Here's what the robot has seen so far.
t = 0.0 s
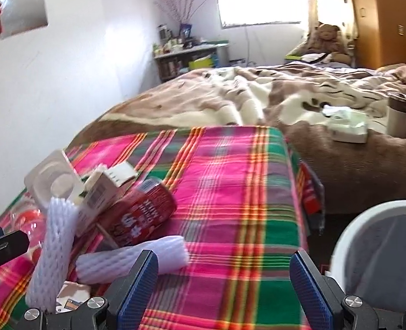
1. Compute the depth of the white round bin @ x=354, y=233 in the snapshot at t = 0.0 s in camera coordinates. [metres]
0.194 m
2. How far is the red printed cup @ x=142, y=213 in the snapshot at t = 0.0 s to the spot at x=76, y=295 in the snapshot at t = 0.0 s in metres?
0.107 m
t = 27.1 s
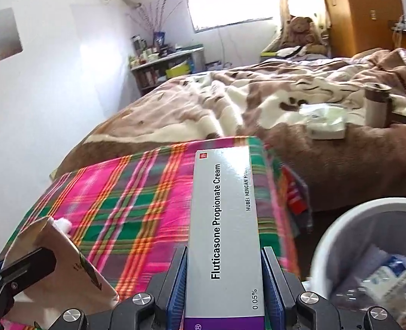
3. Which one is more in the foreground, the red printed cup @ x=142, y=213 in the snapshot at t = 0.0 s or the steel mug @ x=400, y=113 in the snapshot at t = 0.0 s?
the red printed cup
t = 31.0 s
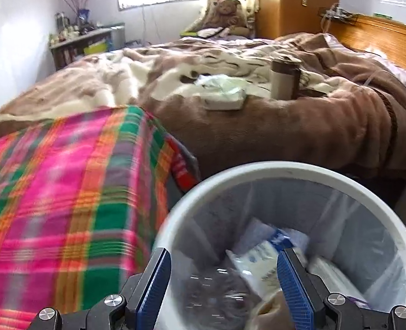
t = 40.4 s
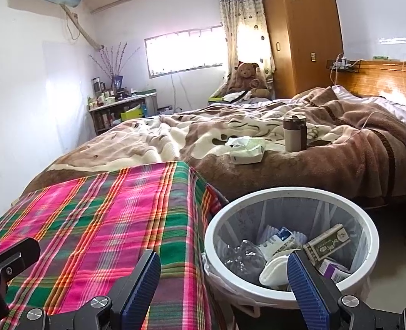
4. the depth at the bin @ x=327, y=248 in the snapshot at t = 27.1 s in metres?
0.210 m
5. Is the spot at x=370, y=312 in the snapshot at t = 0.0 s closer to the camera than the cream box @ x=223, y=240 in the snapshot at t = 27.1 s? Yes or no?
yes
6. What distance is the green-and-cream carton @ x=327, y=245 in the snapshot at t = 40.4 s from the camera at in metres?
0.301 m
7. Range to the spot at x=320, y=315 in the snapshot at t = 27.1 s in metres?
0.057 m
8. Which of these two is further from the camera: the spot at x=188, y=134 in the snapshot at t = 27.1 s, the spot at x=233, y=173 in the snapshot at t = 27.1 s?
the spot at x=188, y=134 in the snapshot at t = 27.1 s
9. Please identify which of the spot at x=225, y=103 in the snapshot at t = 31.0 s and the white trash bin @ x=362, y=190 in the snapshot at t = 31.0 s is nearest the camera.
the white trash bin @ x=362, y=190 in the snapshot at t = 31.0 s
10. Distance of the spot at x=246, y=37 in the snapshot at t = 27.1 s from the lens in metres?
2.316 m
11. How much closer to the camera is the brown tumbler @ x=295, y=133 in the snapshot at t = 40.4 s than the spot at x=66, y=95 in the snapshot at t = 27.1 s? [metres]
0.763 m
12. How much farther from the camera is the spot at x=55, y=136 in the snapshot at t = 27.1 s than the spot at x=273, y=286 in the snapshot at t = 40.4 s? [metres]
1.179 m
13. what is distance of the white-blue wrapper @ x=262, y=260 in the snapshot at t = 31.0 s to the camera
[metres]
0.212 m
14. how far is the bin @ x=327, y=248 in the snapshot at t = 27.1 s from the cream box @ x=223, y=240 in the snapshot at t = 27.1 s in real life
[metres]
0.167 m
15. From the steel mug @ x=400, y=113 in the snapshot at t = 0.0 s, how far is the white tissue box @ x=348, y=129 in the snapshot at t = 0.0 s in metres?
0.189 m
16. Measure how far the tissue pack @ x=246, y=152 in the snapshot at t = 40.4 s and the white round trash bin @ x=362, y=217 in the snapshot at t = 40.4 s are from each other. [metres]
0.457 m
